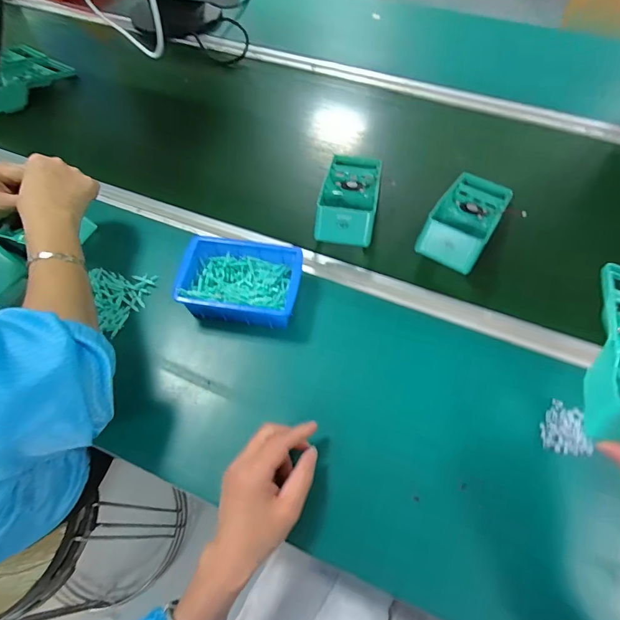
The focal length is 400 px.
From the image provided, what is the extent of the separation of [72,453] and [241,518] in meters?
0.306

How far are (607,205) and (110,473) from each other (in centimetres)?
131.0

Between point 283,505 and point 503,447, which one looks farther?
point 503,447

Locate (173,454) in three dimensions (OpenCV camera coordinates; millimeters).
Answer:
(-150, 160, 440)

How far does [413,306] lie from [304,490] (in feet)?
0.874

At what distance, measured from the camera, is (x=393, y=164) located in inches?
28.74

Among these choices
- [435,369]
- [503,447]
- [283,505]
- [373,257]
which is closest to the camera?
[283,505]

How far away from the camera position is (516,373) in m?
0.484

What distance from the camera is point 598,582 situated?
375mm

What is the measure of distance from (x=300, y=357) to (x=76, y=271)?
26.4 centimetres

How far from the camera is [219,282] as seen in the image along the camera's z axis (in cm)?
50.1

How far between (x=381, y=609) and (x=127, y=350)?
441 mm

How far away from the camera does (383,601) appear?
1.566ft

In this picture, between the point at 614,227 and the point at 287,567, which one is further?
the point at 614,227

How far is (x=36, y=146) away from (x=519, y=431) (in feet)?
3.090

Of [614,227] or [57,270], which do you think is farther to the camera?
[614,227]

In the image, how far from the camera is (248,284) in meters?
0.502

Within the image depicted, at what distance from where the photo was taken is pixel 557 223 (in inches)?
29.51

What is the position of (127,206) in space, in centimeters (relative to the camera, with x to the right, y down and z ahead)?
(-27.2, -15.3, 59.2)

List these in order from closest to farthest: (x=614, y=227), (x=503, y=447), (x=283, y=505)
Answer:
(x=283, y=505), (x=503, y=447), (x=614, y=227)

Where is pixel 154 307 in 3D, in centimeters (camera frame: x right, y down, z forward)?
(-20.6, -0.3, 52.7)

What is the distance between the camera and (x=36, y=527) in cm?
52.4

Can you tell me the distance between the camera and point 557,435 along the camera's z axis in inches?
16.88
